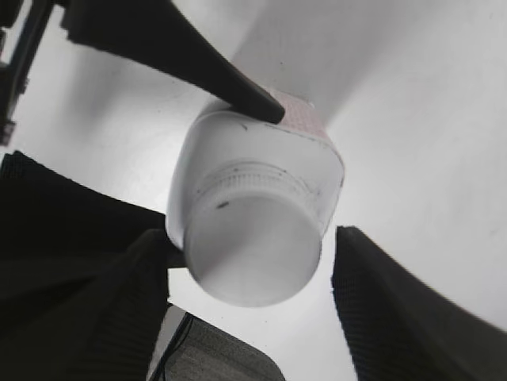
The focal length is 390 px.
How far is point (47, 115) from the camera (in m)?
0.229
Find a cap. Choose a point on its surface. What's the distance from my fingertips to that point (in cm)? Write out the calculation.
Where the fingertips would meet: at (251, 257), depth: about 12.1 cm
Cap: at (252, 247), depth: about 10.5 cm
Forward = object depth - fingertip depth = 10.5 - 12.1 = -1.6 cm
Right of the fingertips: about 0.0 cm
Down from the fingertips: about -0.6 cm
Total distance = sqrt(forward^2 + right^2 + down^2) = sqrt((-1.6)^2 + 0.0^2 + (-0.6)^2) = 1.7 cm
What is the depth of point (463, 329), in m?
0.069
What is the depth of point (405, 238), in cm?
24.3
